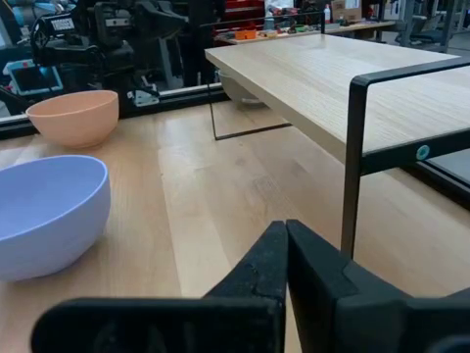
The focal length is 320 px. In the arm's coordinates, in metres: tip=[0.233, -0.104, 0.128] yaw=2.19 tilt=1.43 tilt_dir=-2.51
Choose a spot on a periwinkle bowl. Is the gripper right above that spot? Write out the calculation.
Periwinkle bowl: pixel (22, 216)
Spot straight below the gripper: below the image
Offset right in the image ≈ -0.264 m
Offset up in the image ≈ 0.187 m
Image right, in the arm's axes = (cos(yaw), sin(yaw)) = (cos(2.19), sin(2.19)) = (-0.580, 0.814)
Image up, in the arm's axes = (-sin(yaw), cos(yaw)) = (-0.814, -0.580)
Move = offset right * image right + offset up * image up = -0.264 * (-0.580, 0.814) + 0.187 * (-0.814, -0.580) = (0.001, -0.323) m
Target = tip + move = (0.233, -0.104) + (0.001, -0.323) = (0.234, -0.427) m
Length of the move = sqrt(0.001^2 + (-0.323)^2) = 0.323 m
Lined up (within 0.02 m)? 0.323 >= 0.02, so no
